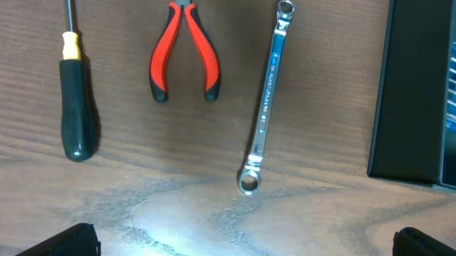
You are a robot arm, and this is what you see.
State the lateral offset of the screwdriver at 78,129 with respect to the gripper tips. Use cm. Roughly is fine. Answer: Left: 12 centimeters
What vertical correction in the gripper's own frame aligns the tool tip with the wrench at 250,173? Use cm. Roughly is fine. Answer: Down: 6 centimeters
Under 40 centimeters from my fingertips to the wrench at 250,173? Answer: Yes
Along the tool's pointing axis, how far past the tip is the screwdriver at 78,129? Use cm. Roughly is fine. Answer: 13 centimeters
